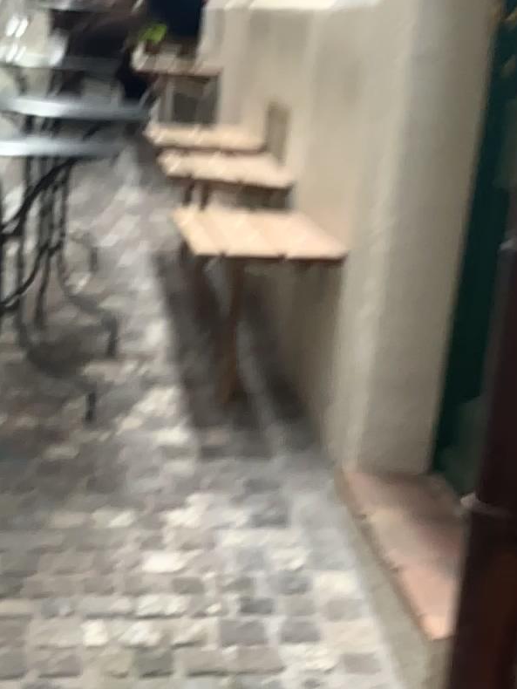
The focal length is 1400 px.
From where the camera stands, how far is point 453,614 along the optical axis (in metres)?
2.10

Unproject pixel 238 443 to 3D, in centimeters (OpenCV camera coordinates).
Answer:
(-5, 27, 376)

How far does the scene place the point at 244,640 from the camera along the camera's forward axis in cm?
278

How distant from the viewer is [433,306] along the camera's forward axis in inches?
134

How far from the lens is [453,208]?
339 centimetres

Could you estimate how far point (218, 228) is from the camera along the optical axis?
3.87 metres

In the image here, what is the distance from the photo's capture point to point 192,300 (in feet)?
15.8

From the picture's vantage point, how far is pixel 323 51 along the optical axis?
4.56 metres

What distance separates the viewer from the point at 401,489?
3.30m

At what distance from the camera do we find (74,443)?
3.71 metres
